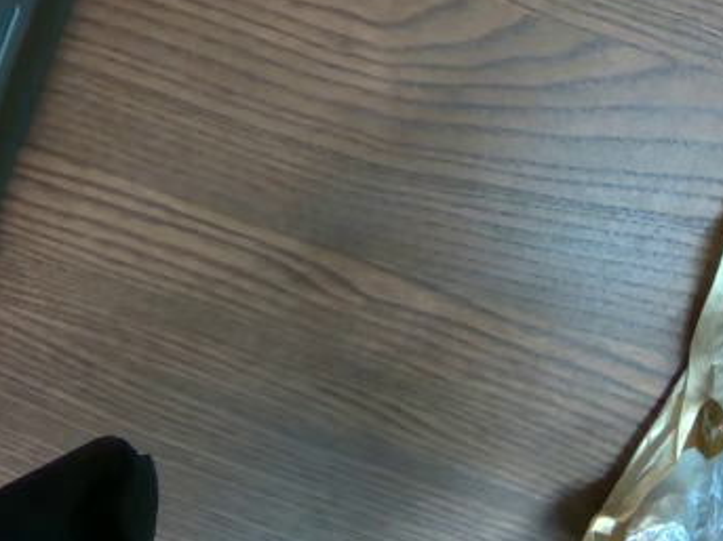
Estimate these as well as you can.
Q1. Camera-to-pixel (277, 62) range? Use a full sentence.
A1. From where the picture was taken, pixel (277, 62) is about 29.5 centimeters away.

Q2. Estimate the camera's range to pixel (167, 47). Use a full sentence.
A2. From the viewpoint of this photo, pixel (167, 47) is 30.3 centimeters away.

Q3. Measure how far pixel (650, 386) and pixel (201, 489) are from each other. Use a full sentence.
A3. The segment joining pixel (650, 386) and pixel (201, 489) has a length of 19.5 centimeters.

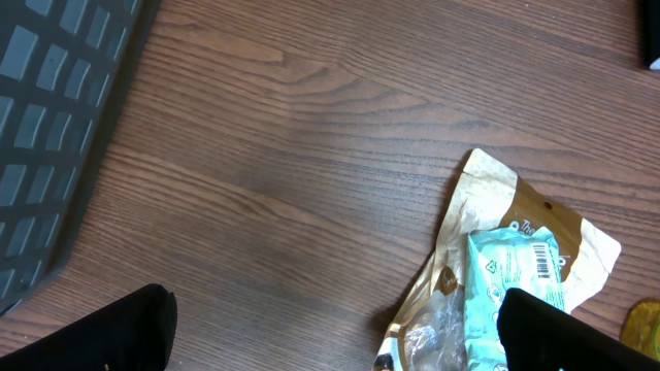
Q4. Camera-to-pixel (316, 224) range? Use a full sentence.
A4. From where the picture was taken, pixel (316, 224) is about 28.9 centimeters away.

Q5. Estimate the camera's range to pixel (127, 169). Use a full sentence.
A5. From the viewpoint of this photo, pixel (127, 169) is 29.1 centimeters away.

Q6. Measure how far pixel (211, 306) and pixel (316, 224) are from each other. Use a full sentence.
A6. The segment joining pixel (211, 306) and pixel (316, 224) has a length of 11.5 centimeters.

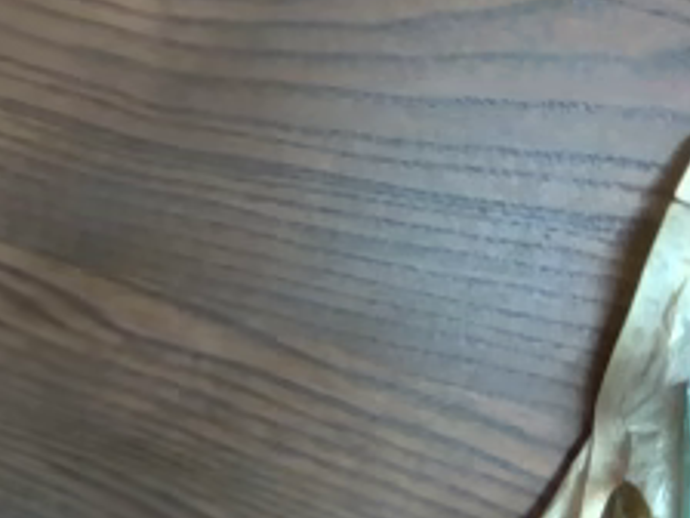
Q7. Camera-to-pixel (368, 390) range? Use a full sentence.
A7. From where the picture was taken, pixel (368, 390) is about 29.0 centimeters away.

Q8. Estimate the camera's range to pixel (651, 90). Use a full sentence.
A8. From the viewpoint of this photo, pixel (651, 90) is 29.4 centimeters away.

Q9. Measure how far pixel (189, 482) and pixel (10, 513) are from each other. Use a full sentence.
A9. The segment joining pixel (189, 482) and pixel (10, 513) has a length of 5.3 centimeters.

